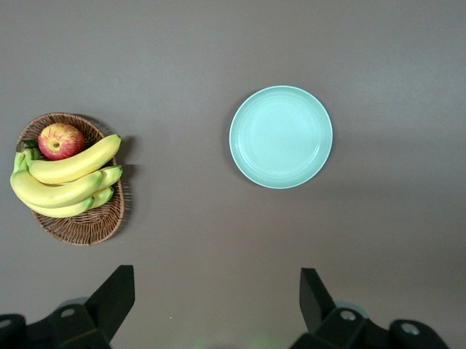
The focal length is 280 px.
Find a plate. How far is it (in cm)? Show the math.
Location: (280, 130)
Edges: (229, 137), (332, 137)
Size in the image = 332 - 229 = 103 px
Actual size ~ 19.7 cm
Depth = focal length * actual size / size in the image = 280 * 19.7 / 103 = 53.6 cm
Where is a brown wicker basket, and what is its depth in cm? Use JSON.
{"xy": [84, 229], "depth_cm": 60.9}
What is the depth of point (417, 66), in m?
0.530
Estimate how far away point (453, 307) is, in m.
0.641
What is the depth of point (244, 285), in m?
0.647
